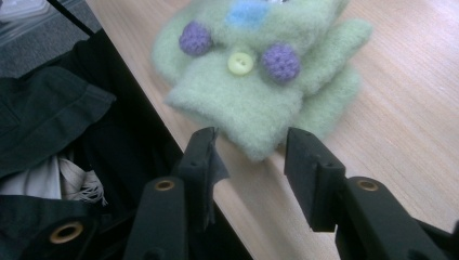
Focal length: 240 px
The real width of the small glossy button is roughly 0.01 meters.
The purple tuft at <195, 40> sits 0.11 meters from the camera.
